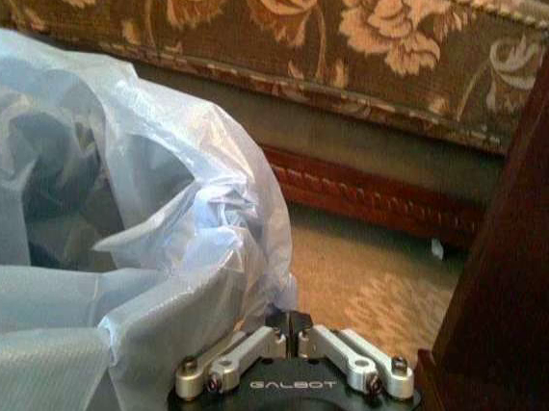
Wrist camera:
(1) Tell me the distance from the camera to the surface at (220, 33). Use m. Just the number.
Solution: 0.578
(2) Say the depth of the surface at (543, 307). Use m. Just the number.
Solution: 0.379
(3) How far off is the surface at (485, 200) from the surface at (220, 33), in m? Just the number.
Solution: 0.645
(4) Is the surface at (441, 14) less than 0.3 m from the camera? (Y/N)
Solution: N.
